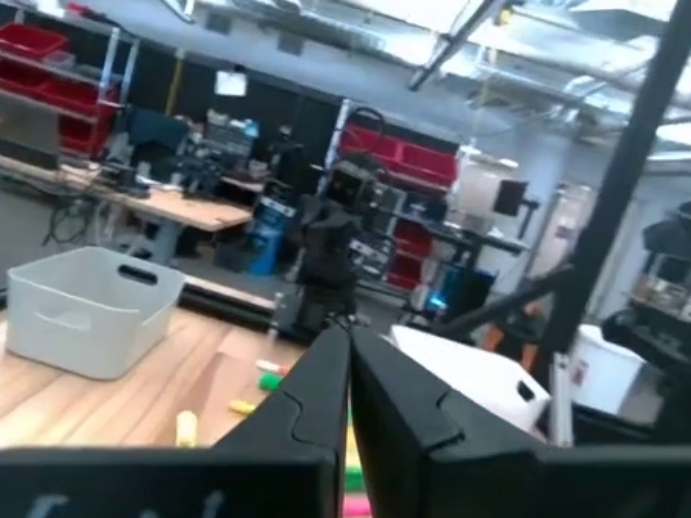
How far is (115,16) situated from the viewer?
446.1 centimetres

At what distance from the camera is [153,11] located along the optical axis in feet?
14.844

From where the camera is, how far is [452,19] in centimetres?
408.7

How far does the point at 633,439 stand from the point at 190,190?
7.362 feet

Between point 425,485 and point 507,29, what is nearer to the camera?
point 425,485

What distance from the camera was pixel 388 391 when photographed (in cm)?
7.5

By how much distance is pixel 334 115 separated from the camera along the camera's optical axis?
4.553 metres

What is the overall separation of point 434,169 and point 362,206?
3.952 meters

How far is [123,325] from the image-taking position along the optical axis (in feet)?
1.556

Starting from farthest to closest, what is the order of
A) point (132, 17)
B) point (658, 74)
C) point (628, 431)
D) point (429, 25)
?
point (132, 17) > point (429, 25) > point (628, 431) > point (658, 74)

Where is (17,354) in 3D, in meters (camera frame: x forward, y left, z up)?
(0.472, 0.332, -0.097)

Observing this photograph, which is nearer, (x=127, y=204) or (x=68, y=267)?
(x=68, y=267)

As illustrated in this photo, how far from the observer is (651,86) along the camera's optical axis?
27.77 inches

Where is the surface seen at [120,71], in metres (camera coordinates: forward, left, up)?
(4.375, 2.058, 1.713)

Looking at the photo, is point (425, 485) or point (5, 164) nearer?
point (425, 485)

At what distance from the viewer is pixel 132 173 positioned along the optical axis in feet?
6.912

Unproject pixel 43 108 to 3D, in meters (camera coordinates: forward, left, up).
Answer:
(2.125, 1.360, 0.681)

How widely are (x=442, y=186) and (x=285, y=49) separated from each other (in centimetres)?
194.1

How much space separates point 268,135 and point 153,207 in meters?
2.671

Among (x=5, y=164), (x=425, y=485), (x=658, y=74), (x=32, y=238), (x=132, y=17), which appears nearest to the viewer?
(x=425, y=485)

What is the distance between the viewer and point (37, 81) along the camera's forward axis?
13.528ft

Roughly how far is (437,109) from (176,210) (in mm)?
3272

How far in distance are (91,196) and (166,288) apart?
1556mm
